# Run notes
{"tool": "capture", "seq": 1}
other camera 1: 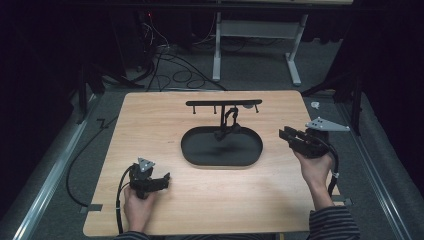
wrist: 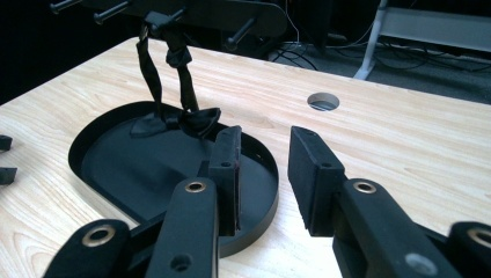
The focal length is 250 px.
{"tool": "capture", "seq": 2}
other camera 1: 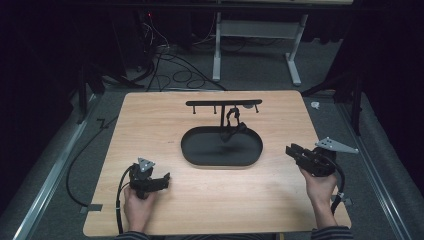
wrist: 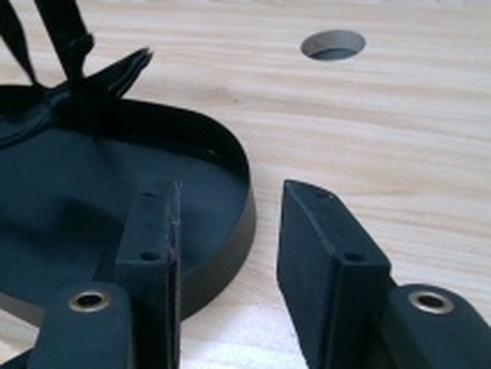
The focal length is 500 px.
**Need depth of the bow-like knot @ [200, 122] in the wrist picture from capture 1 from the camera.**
Approximately 30.5 cm.

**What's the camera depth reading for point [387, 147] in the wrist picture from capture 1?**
32.1 cm, roughly.

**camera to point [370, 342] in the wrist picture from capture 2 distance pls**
Roughly 7.8 cm from the viewpoint.

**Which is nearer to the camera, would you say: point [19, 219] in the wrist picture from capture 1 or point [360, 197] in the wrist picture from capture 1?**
I'd say point [360, 197] in the wrist picture from capture 1.

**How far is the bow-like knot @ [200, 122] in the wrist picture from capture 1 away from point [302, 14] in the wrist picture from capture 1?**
Roughly 165.4 cm.

